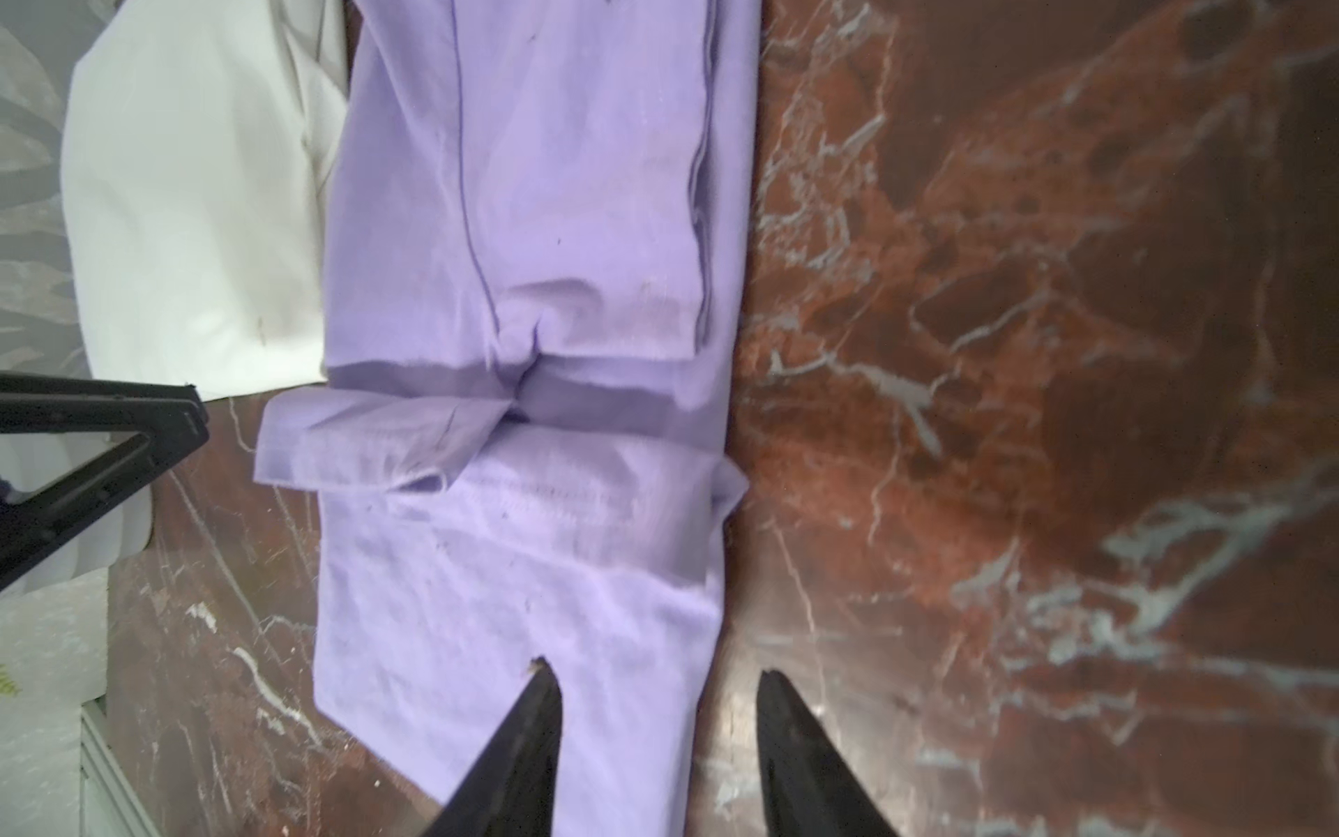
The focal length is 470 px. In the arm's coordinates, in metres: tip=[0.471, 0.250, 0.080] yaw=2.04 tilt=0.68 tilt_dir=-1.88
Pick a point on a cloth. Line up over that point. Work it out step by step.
Cloth: at (527, 483)
Going straight down, the gripper lands at: (748, 586)
Gap right in the image: about -0.060 m
Gap up in the image: about 0.033 m
Image right, in the arm's axes = (cos(yaw), sin(yaw)) = (cos(2.04), sin(2.04)) = (-0.452, 0.892)
Image up, in the arm's axes = (-sin(yaw), cos(yaw)) = (-0.892, -0.452)
Move = gap right * image right + gap up * image up = -0.060 * (-0.452, 0.892) + 0.033 * (-0.892, -0.452) = (-0.002, -0.068) m
Target = tip + move = (0.471, 0.250) + (-0.002, -0.068) = (0.469, 0.182) m
Distance to move = sqrt((-0.002)^2 + (-0.068)^2) = 0.068 m
Already lined up (within 0.02 m)? 0.068 >= 0.02, so no
